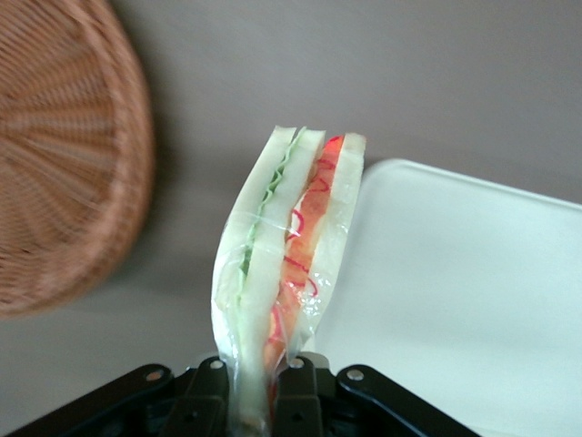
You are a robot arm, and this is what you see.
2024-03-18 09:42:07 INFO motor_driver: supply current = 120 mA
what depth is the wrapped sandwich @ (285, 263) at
Around 13.6 cm

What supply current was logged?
The logged supply current was 120 mA.

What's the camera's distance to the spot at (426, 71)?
Around 26.3 cm

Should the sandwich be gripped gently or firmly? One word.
Gently

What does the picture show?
A black gripper is at a sandwich in clear wrapping, with a woven basket on the left and a white tray on the right, on a grey surface.

